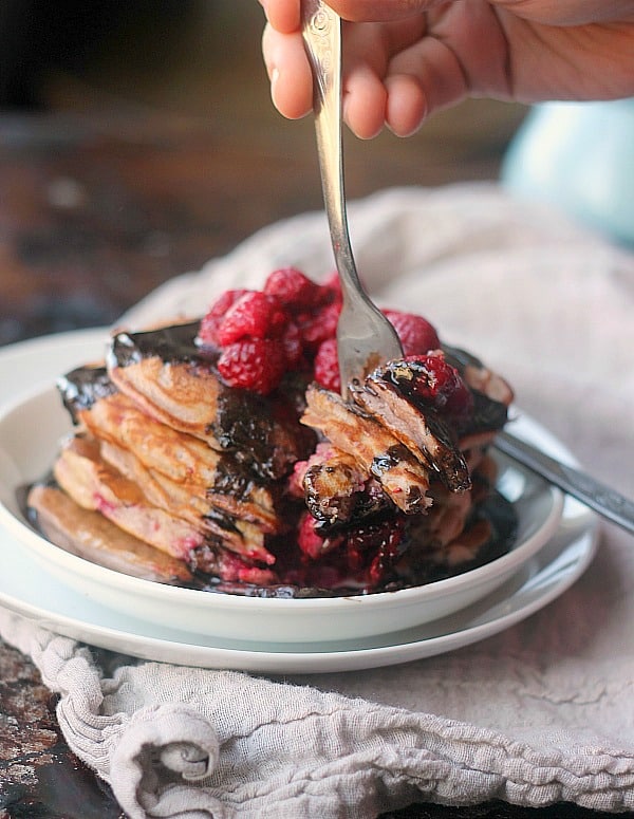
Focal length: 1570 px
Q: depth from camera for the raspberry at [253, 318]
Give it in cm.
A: 44.8
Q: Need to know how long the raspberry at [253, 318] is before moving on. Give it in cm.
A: 2.0
